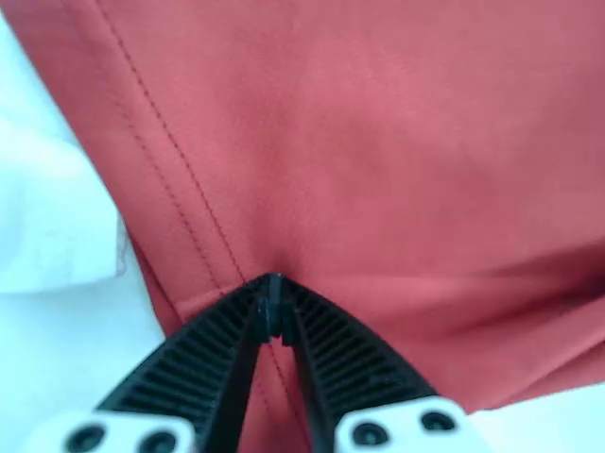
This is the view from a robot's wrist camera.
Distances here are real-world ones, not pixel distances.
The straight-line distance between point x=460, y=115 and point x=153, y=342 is 11.0 centimetres.
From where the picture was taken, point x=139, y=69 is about 10.6 centimetres away.
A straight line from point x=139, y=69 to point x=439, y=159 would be 8.4 centimetres long.
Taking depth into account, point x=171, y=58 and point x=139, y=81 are 1.0 centimetres apart.
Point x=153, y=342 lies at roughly 12.5 centimetres from the camera.
